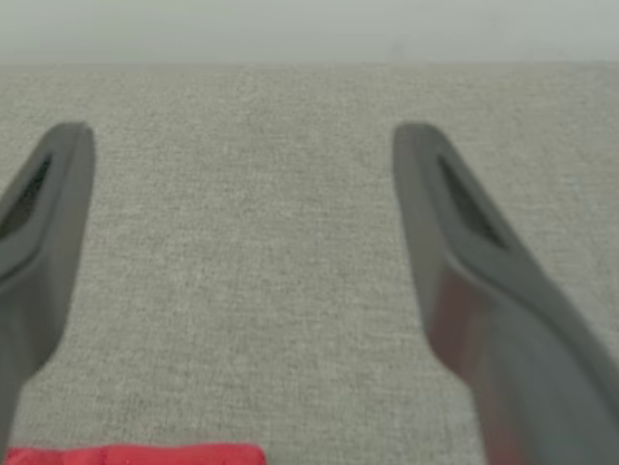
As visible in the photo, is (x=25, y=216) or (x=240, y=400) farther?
(x=240, y=400)

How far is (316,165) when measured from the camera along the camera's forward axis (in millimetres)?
360

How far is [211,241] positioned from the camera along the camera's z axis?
321 mm

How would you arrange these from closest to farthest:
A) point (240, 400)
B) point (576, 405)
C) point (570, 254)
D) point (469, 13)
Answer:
point (576, 405) → point (240, 400) → point (570, 254) → point (469, 13)

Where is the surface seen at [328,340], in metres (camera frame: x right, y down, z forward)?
(0.006, 0.038, 0.286)

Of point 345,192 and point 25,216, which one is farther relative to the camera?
point 345,192

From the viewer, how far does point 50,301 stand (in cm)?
8.4

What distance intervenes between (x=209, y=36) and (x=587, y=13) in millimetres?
299

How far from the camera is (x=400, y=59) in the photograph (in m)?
0.617

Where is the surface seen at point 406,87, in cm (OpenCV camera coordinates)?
(5.4, -8.1, 41.9)

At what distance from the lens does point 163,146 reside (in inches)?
14.70

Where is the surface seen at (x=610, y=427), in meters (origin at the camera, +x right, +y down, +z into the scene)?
(0.027, 0.017, 0.073)

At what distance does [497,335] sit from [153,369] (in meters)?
0.212

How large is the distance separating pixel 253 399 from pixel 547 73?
269 millimetres

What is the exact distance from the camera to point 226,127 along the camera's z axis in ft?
1.270

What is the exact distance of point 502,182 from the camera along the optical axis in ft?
1.149

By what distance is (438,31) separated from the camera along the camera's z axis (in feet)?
1.964

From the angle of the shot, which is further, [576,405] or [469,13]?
[469,13]

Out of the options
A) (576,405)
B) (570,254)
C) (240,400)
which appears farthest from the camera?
(570,254)

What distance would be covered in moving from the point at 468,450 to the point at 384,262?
0.081m

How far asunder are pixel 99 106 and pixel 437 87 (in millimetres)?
188

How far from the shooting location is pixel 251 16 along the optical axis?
0.594 m

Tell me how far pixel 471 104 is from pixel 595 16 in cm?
24.9
